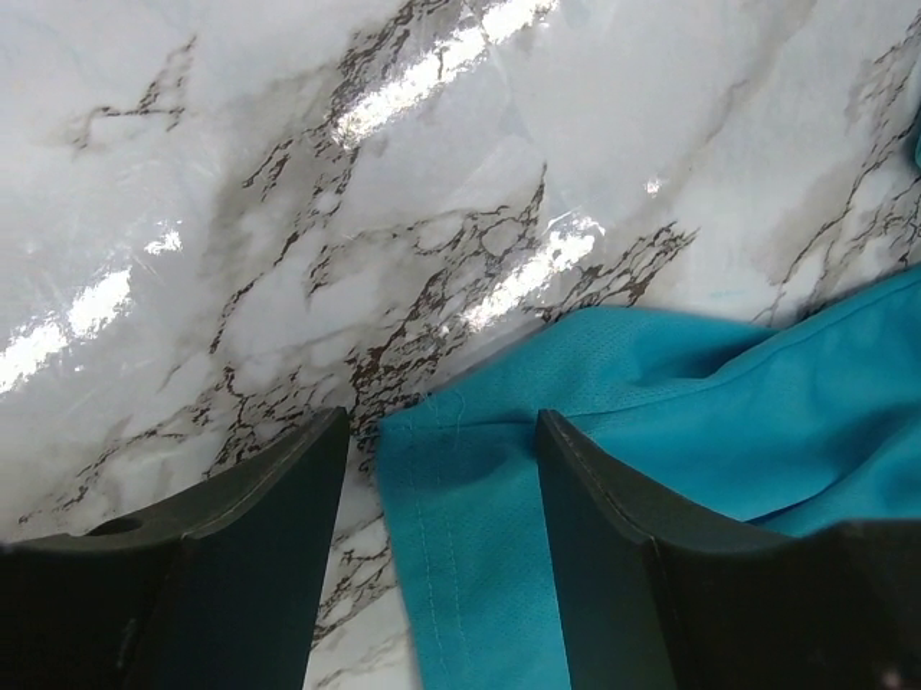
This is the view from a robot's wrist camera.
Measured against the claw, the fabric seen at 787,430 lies right.
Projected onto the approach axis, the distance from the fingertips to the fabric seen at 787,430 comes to 2.8cm.
